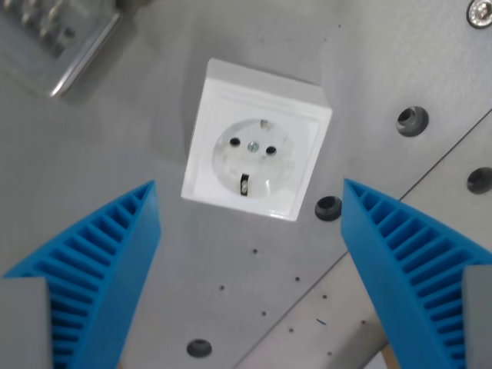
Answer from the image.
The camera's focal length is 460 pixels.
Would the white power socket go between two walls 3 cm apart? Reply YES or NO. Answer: NO
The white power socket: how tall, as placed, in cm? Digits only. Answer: 5.1
